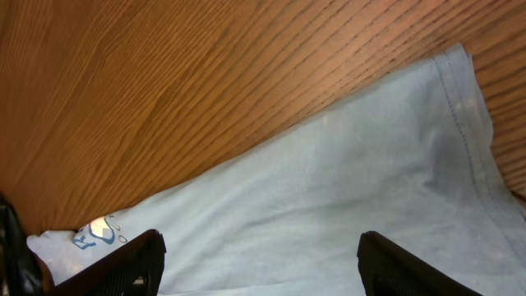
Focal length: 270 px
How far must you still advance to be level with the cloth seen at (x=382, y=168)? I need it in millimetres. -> 108 mm
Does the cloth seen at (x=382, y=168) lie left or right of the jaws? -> right
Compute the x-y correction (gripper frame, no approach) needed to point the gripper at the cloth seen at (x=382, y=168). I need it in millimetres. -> 93 mm to the right / 29 mm down
